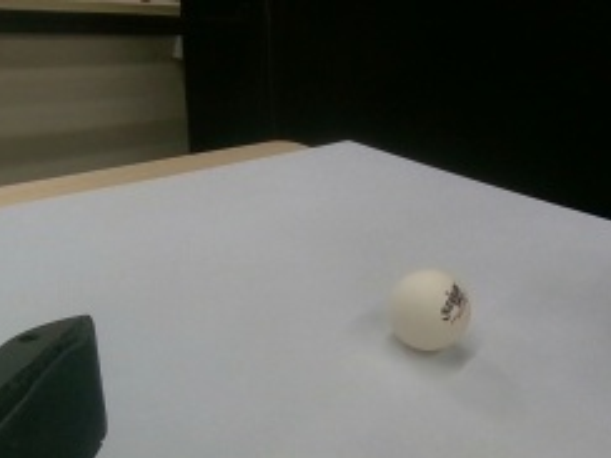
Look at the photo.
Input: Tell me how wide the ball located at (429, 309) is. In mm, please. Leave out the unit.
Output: 37
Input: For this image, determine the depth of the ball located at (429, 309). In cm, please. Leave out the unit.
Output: 24.9
